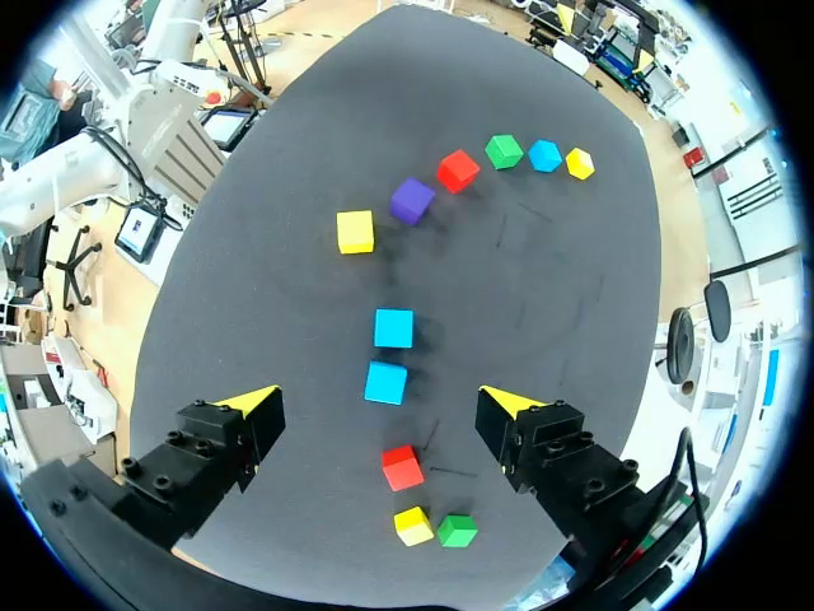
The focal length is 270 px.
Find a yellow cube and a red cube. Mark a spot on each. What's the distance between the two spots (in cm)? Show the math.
Yellow cube: at (354, 225), depth ≈ 22.4 cm
Red cube: at (400, 463), depth ≈ 20.0 cm
Offset across the image ≈ 20.9 cm
Depth offset = 22.4 - 20.0 = 2.4 cm
Straight-line distance = sqrt(offset across the image^2 + depth offset^2) = sqrt(20.9^2 + 2.4^2) = 21.0 cm
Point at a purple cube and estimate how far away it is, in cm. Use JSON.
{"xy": [411, 200], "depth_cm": 23.1}
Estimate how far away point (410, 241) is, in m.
0.258
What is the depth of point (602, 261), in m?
0.276
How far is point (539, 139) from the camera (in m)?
0.295
